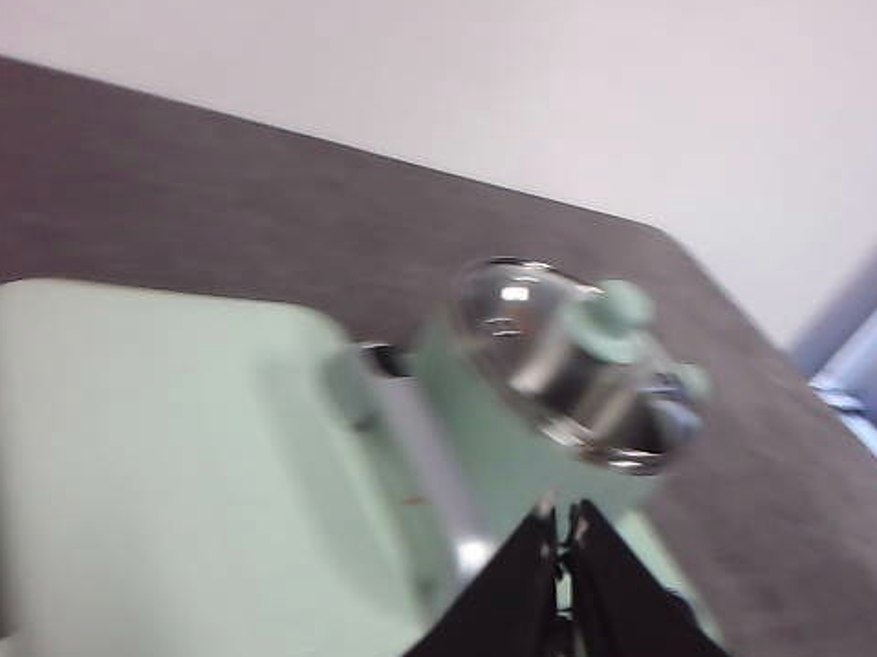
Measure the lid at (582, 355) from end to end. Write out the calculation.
True span ≈ 15.0 cm
Opposite edges: (487, 259), (677, 450)
Apparent span = √((677 − 487)² + (450 − 259)²) = 269 px
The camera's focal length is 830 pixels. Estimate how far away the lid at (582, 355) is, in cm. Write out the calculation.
Depth = focal length × true span ÷ apparent span = 830 × 15.0 ÷ 269 = 46.3 cm
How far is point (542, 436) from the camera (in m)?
0.385
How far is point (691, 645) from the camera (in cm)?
8.2
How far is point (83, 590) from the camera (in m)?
0.269
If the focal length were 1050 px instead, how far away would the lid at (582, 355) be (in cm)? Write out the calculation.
Depth = focal length × true span ÷ apparent span = 1050 × 15.0 ÷ 269 = 58.6 cm
